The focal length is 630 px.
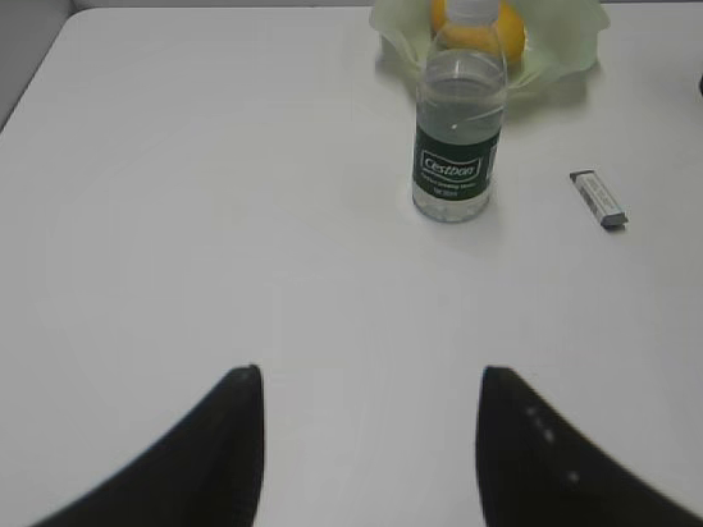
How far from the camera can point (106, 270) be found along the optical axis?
1.464 feet

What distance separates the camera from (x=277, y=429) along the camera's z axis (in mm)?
369

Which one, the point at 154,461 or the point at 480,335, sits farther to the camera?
the point at 480,335

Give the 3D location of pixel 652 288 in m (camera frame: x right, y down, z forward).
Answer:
(0.205, 0.017, 0.432)

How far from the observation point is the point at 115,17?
666mm

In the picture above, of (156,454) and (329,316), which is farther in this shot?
(329,316)

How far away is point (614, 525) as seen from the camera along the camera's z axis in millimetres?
70

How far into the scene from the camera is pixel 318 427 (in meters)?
0.369

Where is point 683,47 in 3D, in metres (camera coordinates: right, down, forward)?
(0.327, -0.213, 0.619)

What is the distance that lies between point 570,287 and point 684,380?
3.48 inches

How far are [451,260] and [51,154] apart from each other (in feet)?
1.119

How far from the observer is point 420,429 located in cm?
36.8

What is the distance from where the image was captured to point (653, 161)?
513mm

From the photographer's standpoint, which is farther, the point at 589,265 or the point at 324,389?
the point at 589,265

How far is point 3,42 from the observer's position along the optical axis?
54.6cm

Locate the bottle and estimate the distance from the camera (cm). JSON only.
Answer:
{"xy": [460, 113], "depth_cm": 39.8}

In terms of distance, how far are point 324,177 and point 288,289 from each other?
116 millimetres

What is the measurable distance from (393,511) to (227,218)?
246 mm
